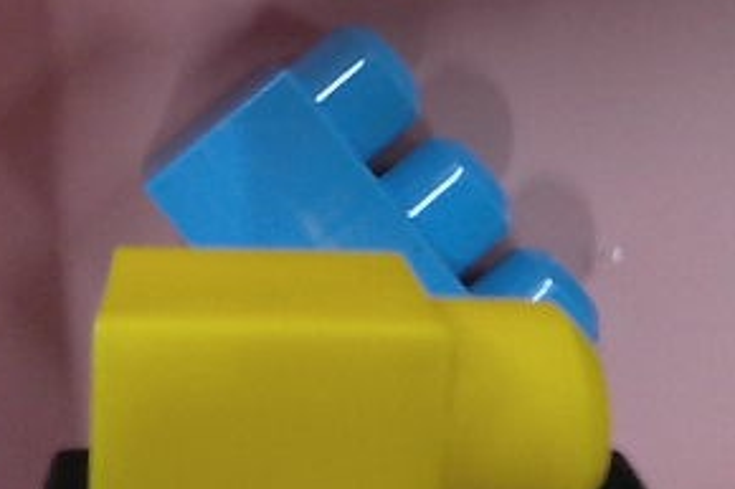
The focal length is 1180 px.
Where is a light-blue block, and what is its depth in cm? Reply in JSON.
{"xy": [277, 173], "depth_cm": 24.2}
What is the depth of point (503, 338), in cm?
13.4
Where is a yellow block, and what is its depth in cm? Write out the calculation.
Position in the image: (297, 409)
Opposite edges: (92, 466), (604, 466)
Span in pixels = 604 − 92 = 512 px
True span ≈ 5.7 cm
Depth = focal length × true span ÷ span in pixels = 1180 × 5.7 ÷ 512 = 13.1 cm
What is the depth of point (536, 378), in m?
0.13
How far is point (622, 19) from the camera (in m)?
0.28
